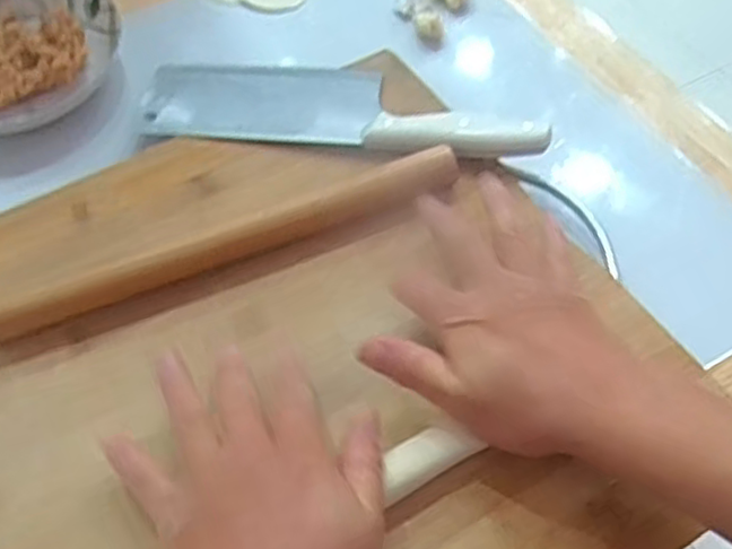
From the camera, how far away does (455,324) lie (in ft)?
1.236

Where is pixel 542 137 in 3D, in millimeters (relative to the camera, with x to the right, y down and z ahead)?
(115, -89, 481)

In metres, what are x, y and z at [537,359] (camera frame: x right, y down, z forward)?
(0.081, 0.040, 0.350)

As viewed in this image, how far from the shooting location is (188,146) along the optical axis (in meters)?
0.526

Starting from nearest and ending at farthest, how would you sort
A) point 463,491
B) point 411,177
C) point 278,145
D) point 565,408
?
point 565,408, point 463,491, point 411,177, point 278,145

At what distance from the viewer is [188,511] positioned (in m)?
0.334

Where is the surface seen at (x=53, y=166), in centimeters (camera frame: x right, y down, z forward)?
(-23.1, -8.0, 54.8)

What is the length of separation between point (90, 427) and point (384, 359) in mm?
166

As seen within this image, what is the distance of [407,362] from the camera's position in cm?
36.9

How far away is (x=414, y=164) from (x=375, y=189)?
29mm

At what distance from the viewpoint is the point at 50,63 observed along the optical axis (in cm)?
55.6

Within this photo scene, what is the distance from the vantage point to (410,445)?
14.79 inches

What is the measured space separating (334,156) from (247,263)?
9.7 cm

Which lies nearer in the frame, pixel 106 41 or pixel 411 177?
pixel 411 177

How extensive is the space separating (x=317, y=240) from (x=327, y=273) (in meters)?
0.026

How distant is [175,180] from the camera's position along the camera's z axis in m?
0.503

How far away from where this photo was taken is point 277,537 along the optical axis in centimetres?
30.8

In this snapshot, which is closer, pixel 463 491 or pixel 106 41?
pixel 463 491

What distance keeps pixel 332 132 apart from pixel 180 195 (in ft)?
0.372

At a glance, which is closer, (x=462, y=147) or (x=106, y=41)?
(x=462, y=147)

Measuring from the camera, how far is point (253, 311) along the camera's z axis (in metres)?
0.443

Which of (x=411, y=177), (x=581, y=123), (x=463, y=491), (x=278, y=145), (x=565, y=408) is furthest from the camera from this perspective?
(x=581, y=123)

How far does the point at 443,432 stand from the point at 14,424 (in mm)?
235
